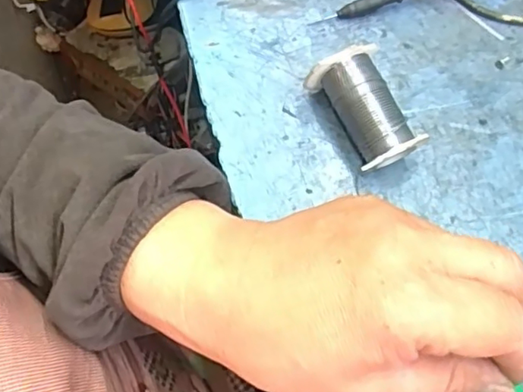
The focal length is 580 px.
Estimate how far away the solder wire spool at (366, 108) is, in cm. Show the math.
Opposite edges: (332, 55), (397, 161)
Real span ~ 6.8 cm
Span in pixels = sqrt((397 - 332)**2 + (161 - 55)**2) = 124 px
Distance = focal length * real span / span in pixels = 580 * 6.8 / 124 = 31.8 cm
